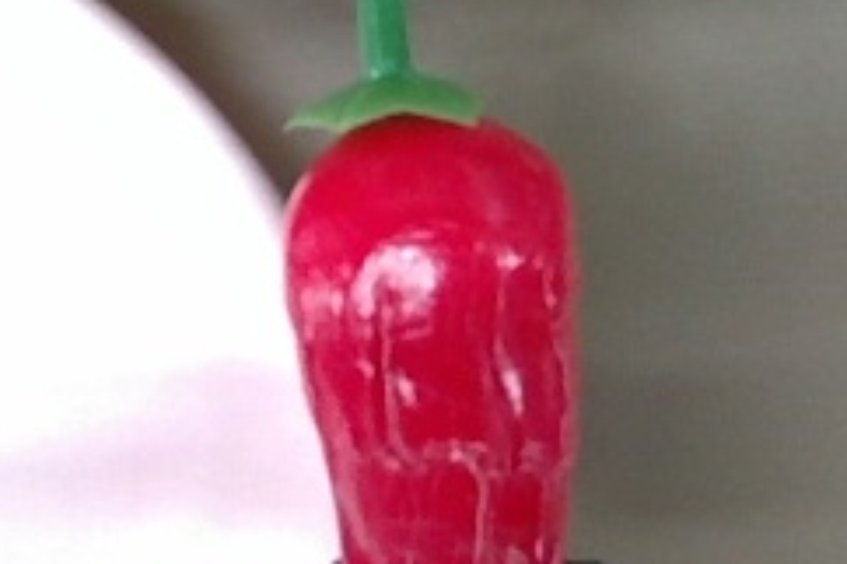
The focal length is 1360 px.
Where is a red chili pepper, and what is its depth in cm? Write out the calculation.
Position in the image: (435, 271)
Edge pixels: (323, 437), (575, 437)
Size in pixels = 575 - 323 = 252 px
Actual size ≈ 2.4 cm
Distance = focal length × actual size / size in pixels = 1360 × 2.4 / 252 = 13.0 cm
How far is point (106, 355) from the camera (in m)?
0.217
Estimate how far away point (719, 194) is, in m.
0.225
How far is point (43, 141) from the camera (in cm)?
20.6
